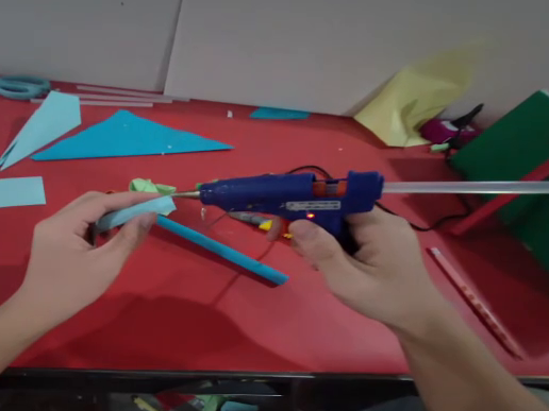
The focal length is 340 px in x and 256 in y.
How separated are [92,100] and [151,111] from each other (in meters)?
0.108

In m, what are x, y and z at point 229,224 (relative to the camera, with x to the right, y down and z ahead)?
(-0.053, 0.029, 0.429)

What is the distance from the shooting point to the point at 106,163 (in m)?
0.462

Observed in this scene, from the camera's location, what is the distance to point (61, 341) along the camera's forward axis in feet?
0.759

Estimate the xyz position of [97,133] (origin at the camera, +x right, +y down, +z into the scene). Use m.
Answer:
(-0.262, -0.152, 0.499)

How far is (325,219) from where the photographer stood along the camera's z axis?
239mm

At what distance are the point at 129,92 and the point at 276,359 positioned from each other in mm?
612

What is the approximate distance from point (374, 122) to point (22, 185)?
24.47 inches

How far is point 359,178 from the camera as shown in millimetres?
213

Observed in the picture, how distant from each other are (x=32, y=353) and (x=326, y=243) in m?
0.258

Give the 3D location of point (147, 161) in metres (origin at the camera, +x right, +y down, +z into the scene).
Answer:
(-0.182, -0.090, 0.494)

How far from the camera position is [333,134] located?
2.371 feet

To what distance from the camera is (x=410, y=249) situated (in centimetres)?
24.5

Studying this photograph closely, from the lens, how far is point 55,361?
0.214 m

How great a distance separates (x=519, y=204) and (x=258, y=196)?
1.852ft

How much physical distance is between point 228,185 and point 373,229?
0.096 meters

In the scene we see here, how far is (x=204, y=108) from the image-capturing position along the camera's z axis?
656 mm

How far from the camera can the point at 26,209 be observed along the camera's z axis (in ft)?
1.128
